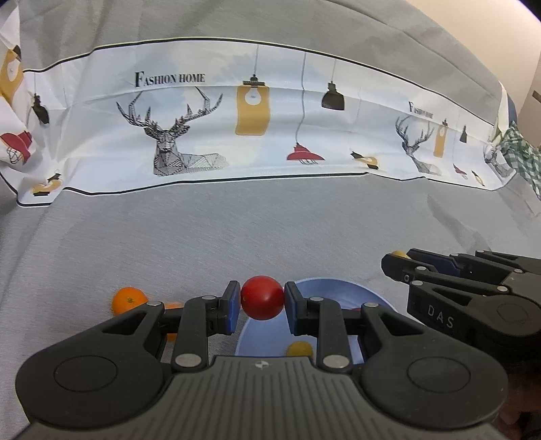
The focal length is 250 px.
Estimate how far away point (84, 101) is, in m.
0.318
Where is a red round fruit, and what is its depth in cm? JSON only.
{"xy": [262, 293], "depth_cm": 14.5}
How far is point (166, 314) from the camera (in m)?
0.090
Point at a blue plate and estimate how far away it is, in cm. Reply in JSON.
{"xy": [269, 338], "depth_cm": 23.4}
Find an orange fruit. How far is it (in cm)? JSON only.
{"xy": [128, 298], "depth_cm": 20.6}
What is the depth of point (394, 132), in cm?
56.4
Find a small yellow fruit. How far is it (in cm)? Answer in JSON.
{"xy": [299, 347], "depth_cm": 22.3}
